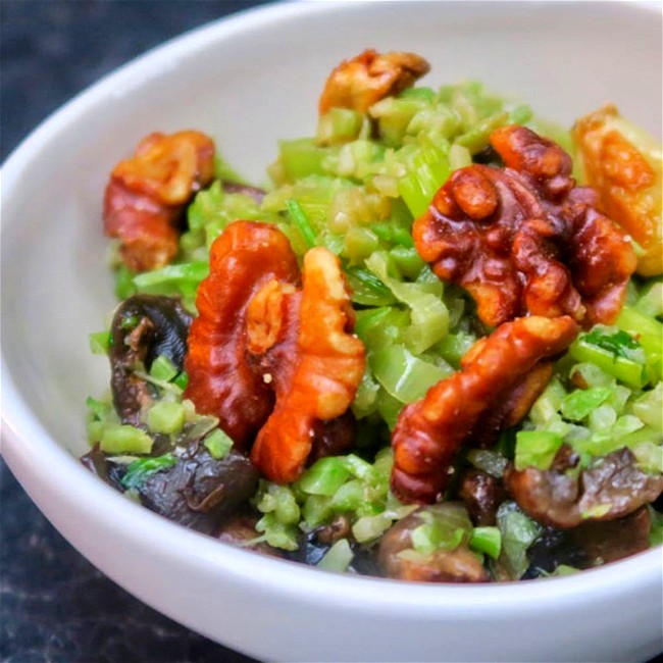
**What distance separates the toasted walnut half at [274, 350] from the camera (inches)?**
6.7 in

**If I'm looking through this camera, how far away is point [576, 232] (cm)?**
17.5 cm

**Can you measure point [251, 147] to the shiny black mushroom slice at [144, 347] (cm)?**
5.8 cm

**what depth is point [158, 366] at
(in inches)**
7.2 in

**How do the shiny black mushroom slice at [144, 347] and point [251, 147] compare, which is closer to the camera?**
the shiny black mushroom slice at [144, 347]

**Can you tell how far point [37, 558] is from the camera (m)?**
0.194 m

